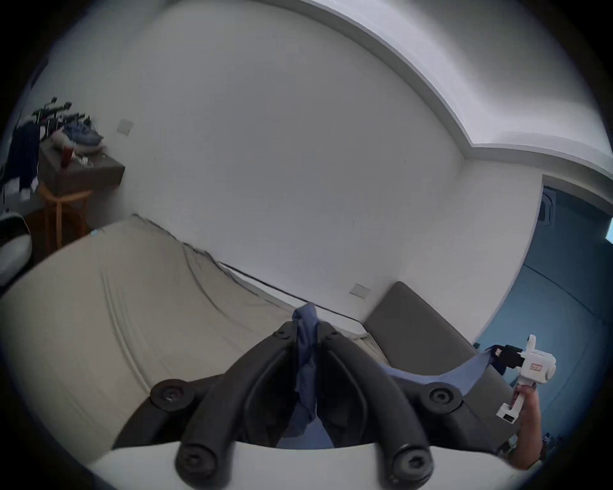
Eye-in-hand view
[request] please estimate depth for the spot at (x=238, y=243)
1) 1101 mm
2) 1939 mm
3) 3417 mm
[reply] 1
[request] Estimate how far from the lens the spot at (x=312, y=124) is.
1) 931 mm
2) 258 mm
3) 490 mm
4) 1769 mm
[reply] 1
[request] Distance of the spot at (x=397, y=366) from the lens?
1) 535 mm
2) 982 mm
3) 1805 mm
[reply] 2
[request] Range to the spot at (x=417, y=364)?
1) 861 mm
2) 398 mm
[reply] 1
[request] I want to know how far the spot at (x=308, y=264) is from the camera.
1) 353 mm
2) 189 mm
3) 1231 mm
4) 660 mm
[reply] 3
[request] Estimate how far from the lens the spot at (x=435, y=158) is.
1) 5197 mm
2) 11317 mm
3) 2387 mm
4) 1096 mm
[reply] 4
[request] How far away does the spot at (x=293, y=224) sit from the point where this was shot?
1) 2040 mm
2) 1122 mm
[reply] 2
